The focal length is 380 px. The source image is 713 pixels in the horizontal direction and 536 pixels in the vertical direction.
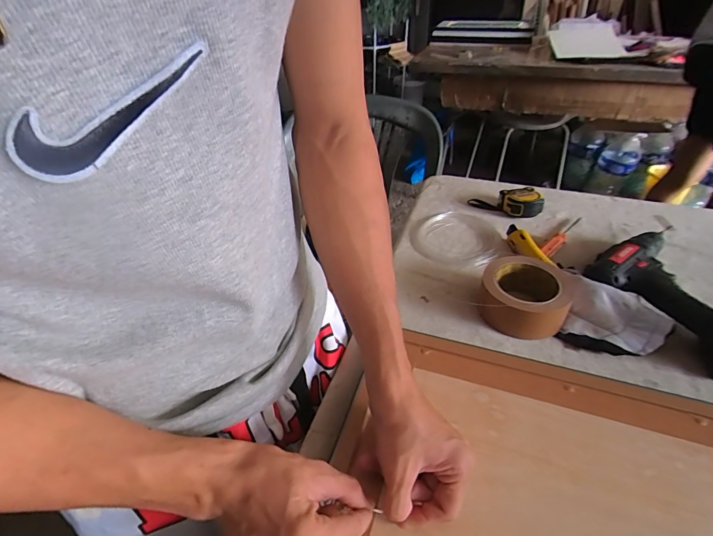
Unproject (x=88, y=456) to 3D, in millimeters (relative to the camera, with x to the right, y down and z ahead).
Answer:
(-165, 116, 233)

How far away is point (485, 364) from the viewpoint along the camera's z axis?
43.1 centimetres

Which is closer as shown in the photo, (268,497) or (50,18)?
(50,18)

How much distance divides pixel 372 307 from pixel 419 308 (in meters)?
0.223

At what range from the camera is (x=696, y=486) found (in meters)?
0.324

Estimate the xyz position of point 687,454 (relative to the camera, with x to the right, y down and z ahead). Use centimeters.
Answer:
(30.3, 17.0, 34.6)

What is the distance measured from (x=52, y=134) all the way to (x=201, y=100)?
0.057 meters

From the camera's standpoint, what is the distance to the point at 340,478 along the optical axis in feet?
0.931

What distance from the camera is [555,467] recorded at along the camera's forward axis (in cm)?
33.8

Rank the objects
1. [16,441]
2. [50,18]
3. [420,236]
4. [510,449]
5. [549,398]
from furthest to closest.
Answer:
[420,236]
[549,398]
[510,449]
[16,441]
[50,18]

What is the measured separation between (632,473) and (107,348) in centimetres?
43.2

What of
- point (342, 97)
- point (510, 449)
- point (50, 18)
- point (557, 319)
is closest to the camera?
point (50, 18)

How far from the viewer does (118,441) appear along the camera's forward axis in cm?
24.4

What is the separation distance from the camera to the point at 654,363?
1.453 ft

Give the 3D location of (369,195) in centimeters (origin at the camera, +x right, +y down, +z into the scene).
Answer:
(1.1, -6.1, 31.9)

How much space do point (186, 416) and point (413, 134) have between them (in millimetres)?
953

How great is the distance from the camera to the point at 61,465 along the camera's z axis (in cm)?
22.7

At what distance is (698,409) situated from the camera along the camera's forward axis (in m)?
0.375

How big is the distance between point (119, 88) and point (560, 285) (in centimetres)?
49.9

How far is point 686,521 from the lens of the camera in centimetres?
30.4

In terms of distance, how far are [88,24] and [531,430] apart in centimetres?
42.3

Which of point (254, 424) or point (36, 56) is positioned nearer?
point (36, 56)

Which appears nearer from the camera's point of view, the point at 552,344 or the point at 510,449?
the point at 510,449
